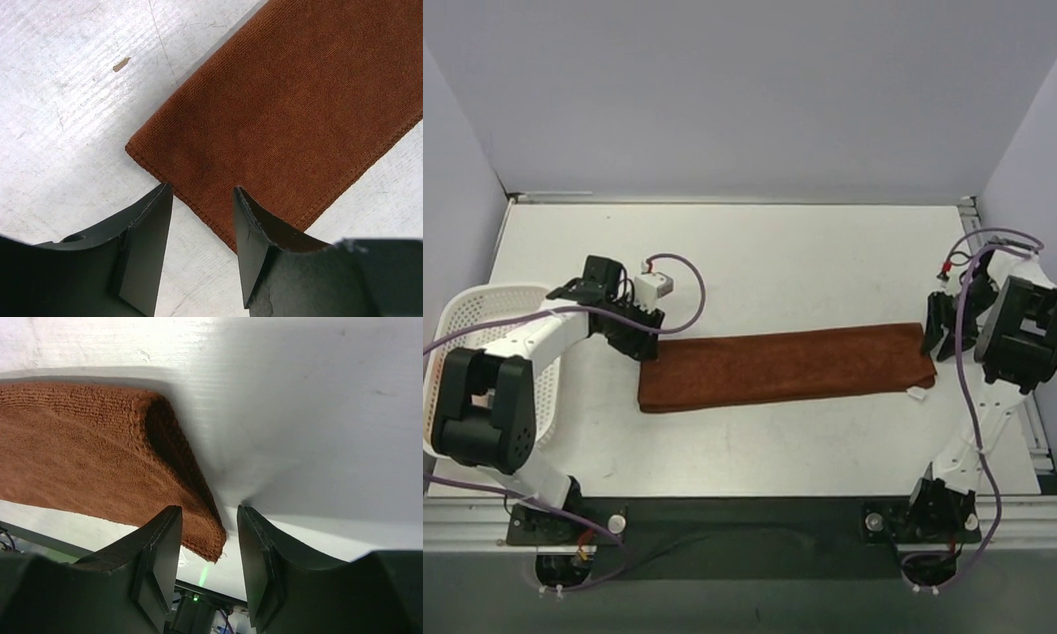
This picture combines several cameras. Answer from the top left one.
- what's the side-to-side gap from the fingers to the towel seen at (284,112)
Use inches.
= right 2.2
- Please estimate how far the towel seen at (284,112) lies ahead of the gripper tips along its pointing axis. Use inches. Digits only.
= 2.4
